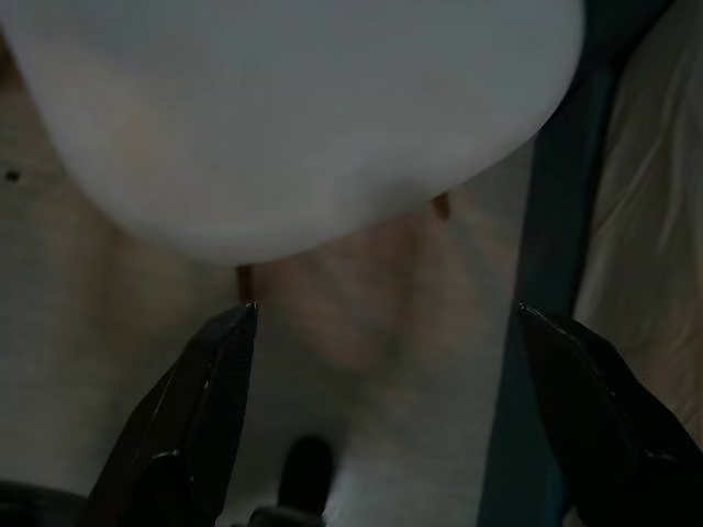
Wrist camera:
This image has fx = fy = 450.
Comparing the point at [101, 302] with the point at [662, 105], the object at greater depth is the point at [101, 302].
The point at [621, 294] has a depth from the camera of eighteen inches.
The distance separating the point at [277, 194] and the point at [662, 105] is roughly sixteen inches.
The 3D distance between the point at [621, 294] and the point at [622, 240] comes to two inches.
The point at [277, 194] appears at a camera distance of twelve inches.
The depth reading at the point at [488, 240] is thirty inches.
